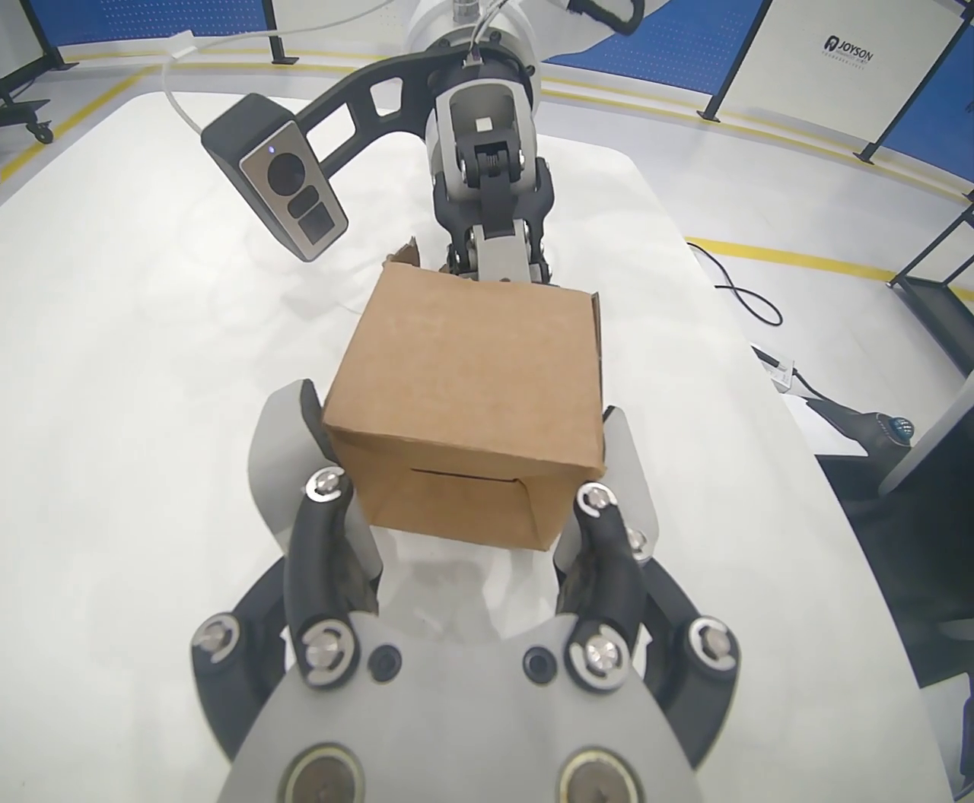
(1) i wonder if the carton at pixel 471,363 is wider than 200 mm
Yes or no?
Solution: no
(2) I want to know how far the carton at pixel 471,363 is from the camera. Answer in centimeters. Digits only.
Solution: 11.3
